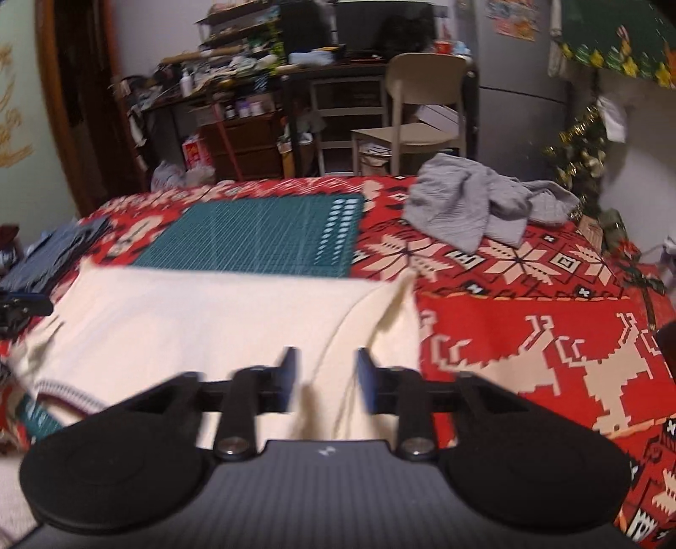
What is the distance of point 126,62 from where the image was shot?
67.49 inches

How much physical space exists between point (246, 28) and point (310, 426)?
2.191 meters

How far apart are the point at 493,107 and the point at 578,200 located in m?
1.184

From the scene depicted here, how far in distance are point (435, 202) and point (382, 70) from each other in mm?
1411

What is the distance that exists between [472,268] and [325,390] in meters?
0.200

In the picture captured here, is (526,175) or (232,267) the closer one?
(232,267)

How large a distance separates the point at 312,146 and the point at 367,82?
52.6 centimetres

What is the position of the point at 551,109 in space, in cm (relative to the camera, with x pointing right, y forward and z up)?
(111.8, 108.1, 83.8)

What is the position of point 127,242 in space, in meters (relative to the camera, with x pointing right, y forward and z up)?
(-0.325, 0.440, 0.059)

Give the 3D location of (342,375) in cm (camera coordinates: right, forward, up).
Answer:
(1.1, 19.7, -6.3)

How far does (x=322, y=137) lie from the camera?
1816 millimetres

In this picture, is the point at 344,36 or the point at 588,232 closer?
the point at 588,232

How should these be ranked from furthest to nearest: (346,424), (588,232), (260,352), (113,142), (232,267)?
(113,142), (588,232), (232,267), (260,352), (346,424)

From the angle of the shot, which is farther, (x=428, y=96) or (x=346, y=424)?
(x=428, y=96)

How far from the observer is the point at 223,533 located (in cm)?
3.3

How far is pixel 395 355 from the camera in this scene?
0.682 ft

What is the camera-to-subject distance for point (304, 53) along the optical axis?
50.12 inches

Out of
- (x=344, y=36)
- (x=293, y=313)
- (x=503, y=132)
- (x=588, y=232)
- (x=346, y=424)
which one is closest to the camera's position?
(x=346, y=424)

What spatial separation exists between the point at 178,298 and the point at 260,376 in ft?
0.749

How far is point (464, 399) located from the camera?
0.073 m

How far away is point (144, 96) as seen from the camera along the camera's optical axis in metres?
1.700

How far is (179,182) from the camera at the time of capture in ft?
6.587

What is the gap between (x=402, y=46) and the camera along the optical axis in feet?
4.838
